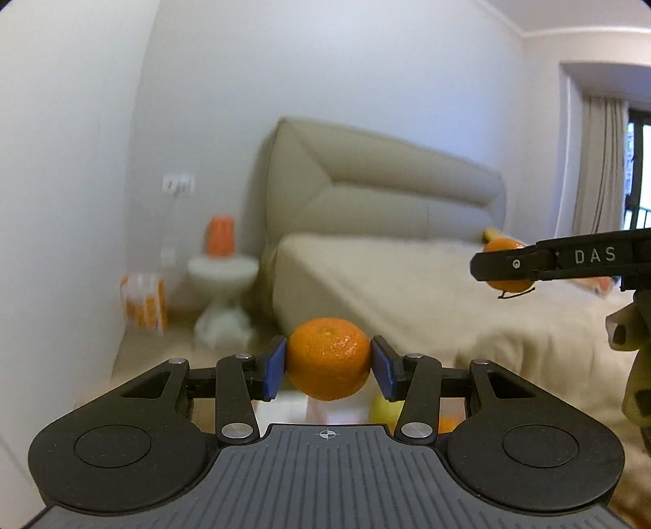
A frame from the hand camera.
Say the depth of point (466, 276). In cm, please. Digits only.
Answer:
111.5
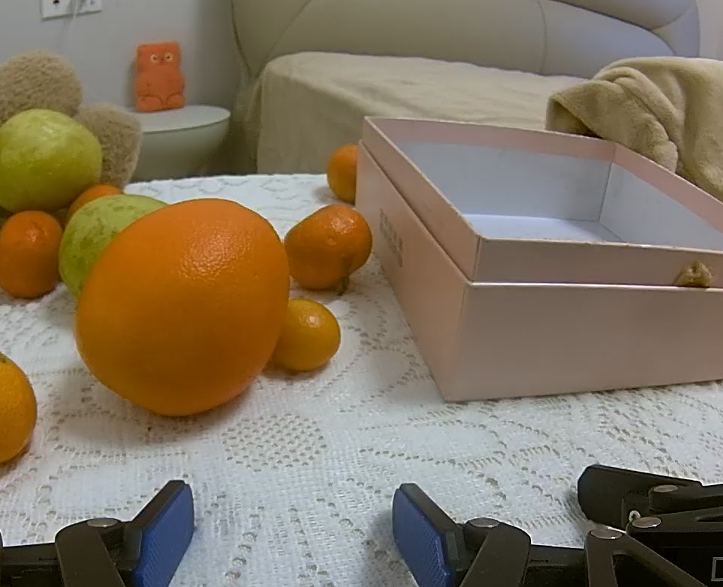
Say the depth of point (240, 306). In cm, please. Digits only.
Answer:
16.4
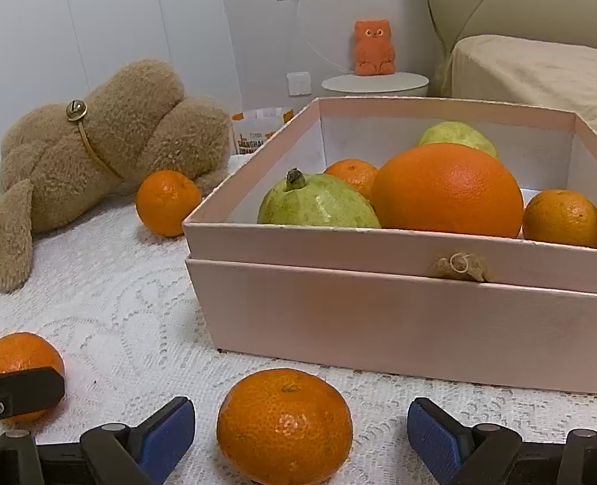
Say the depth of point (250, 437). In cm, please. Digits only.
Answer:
12.1
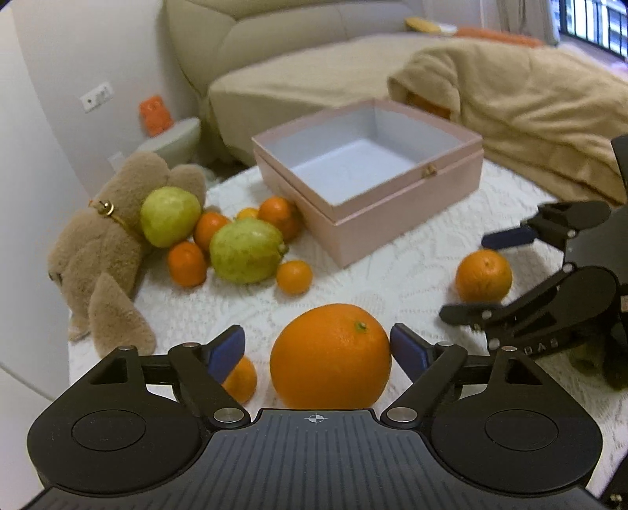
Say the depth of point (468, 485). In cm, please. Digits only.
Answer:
3.6
